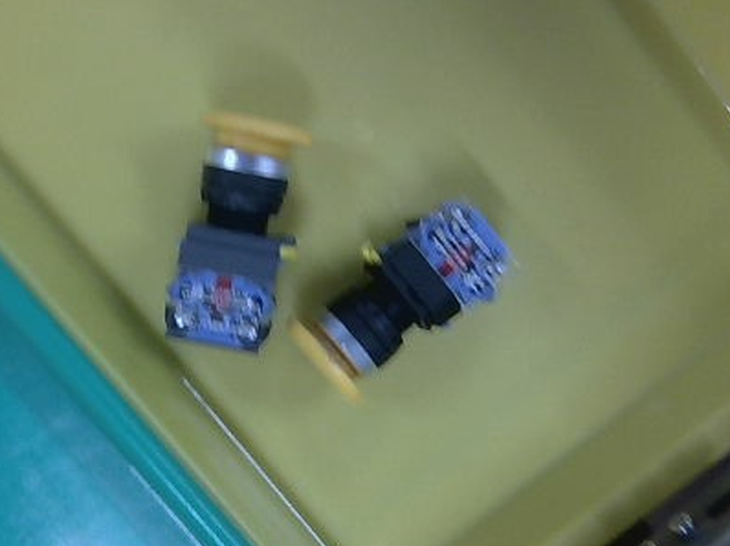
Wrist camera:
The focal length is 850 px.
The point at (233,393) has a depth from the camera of 0.309 m.
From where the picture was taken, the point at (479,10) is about 0.312 m away.
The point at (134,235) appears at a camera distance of 0.303 m.
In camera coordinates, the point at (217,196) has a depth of 0.279 m.
